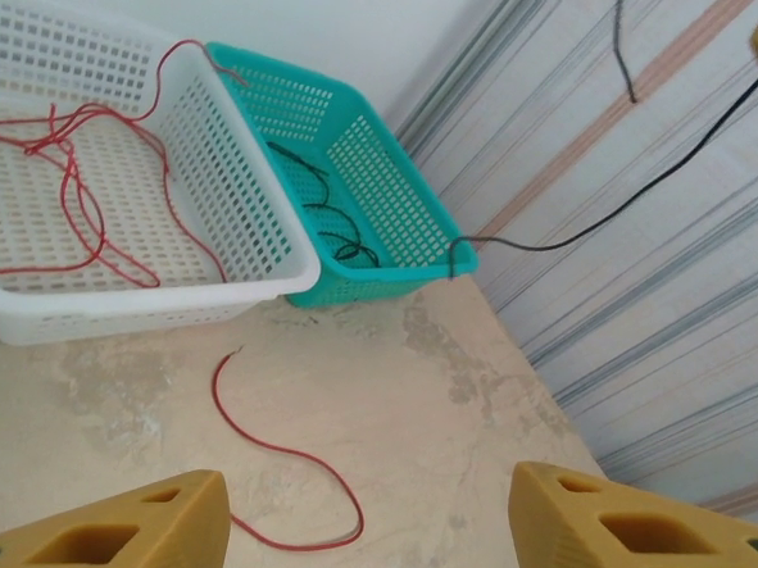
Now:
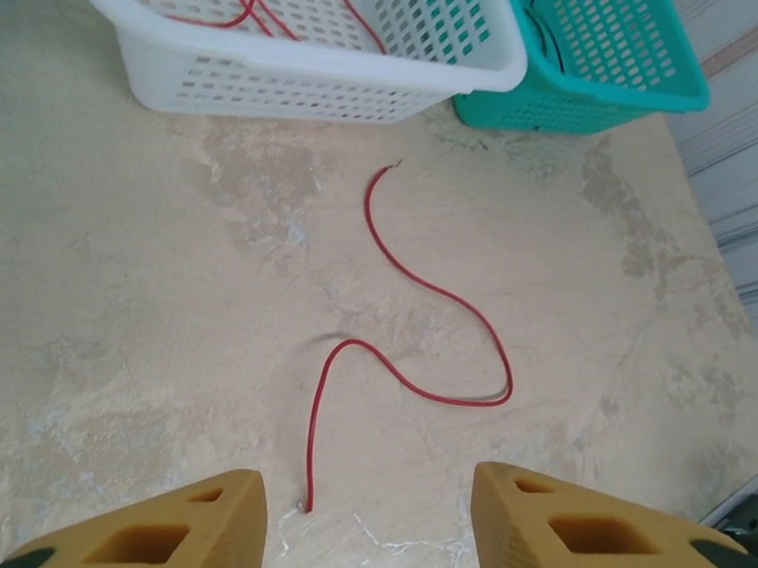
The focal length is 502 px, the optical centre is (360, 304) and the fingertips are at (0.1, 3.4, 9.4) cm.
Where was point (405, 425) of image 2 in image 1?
out of view
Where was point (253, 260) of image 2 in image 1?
[111, 457]
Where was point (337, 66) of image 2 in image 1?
[160, 301]
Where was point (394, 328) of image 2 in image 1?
[248, 492]
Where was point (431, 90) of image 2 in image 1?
[243, 302]
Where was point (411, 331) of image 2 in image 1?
[264, 492]
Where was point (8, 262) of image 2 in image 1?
out of view
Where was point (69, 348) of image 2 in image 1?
out of view
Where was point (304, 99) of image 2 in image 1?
[142, 323]
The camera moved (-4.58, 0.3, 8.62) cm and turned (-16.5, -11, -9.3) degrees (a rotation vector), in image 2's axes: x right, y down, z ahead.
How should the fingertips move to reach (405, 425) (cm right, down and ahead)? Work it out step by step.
In image 1: out of view, so can't triangulate
Depth by eye: about 32.5 cm
Right of the camera = (x - centre x) * depth / focal length = (405 - 360) * 32.5 / 502 = 2.9 cm
Down from the camera = (y - centre y) * depth / focal length = (425 - 304) * 32.5 / 502 = 7.8 cm
From the fingertips = (right, down, depth) - fingertips = (2.9, 7.8, 32.5) - (0.1, 3.4, 9.4) = (2.8, 4.4, 23.1) cm
Between the fingers? no
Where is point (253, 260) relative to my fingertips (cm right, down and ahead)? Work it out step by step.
In image 1: (111, 457)
Lens distortion: small, but there's too little parallax to triangulate reliably
Depth by eye: about 30.5 cm
Right of the camera = (x - centre x) * depth / focal length = (253 - 360) * 30.5 / 502 = -6.5 cm
Down from the camera = (y - centre y) * depth / focal length = (260 - 304) * 30.5 / 502 = -2.7 cm
From the fingertips = (right, down, depth) - fingertips = (-6.5, -2.7, 30.5) - (0.1, 3.4, 9.4) = (-6.6, -6.1, 21.1) cm
Between the fingers? no
